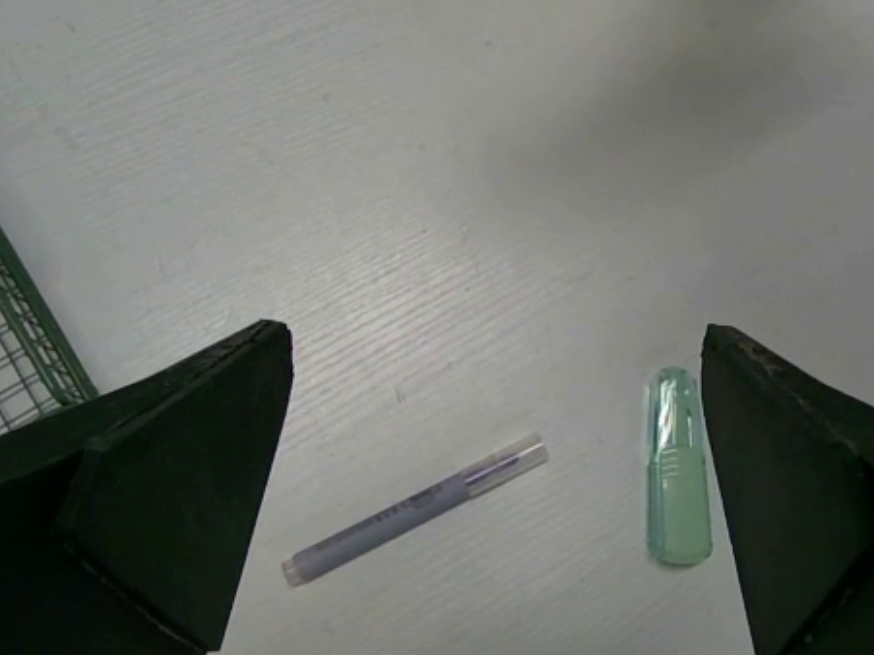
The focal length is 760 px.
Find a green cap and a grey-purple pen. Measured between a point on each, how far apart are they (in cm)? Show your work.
Green cap: at (677, 466), depth ≈ 33.9 cm
Grey-purple pen: at (415, 508), depth ≈ 32.2 cm
Offset across the image ≈ 11.5 cm
Depth offset = 33.9 − 32.2 = 1.7 cm
Total distance = √(offset across the image² + depth offset²) = √(11.5² + 1.7²) = 11.6 cm
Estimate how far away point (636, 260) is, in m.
0.377
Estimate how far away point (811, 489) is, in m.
0.092
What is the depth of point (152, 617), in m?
0.095
